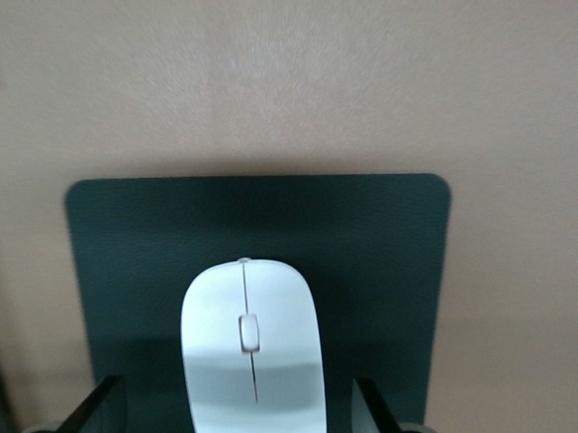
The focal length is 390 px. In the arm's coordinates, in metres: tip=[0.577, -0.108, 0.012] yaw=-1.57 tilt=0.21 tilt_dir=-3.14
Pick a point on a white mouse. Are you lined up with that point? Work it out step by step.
White mouse: at (252, 371)
Going straight down, the gripper lands at: (241, 378)
Offset right in the picture ≈ 0.005 m
Offset up in the picture ≈ 0.004 m
Picture right, in the arm's axes = (cos(yaw), sin(yaw)) = (cos(-1.57), sin(-1.57)) = (0.001, -1.000)
Picture up, in the arm's axes = (-sin(yaw), cos(yaw)) = (1.000, 0.001)
Move = offset right × picture right + offset up × picture up = 0.005 × (0.001, -1.000) + 0.004 × (1.000, 0.001) = (0.004, -0.005) m
Goal = tip + move = (0.577, -0.108) + (0.004, -0.005) = (0.581, -0.113) m
Distance to move = √(0.004² + (-0.005)²) = 0.006 m
Lined up (within 0.02 m)? 0.006 < 0.02, so yes
